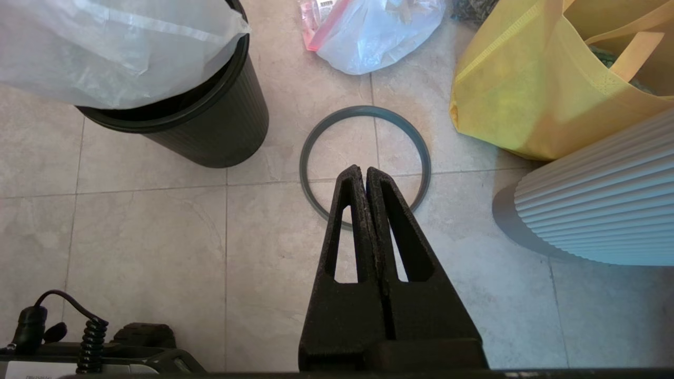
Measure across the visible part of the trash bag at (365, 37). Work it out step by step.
Real span ≈ 25.1 cm
Edges: (305, 37), (428, 37)
Apparent span = 428 − 305 = 123 px
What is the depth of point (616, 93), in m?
0.388
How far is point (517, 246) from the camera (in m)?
0.641
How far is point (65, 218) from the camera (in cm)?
66.8
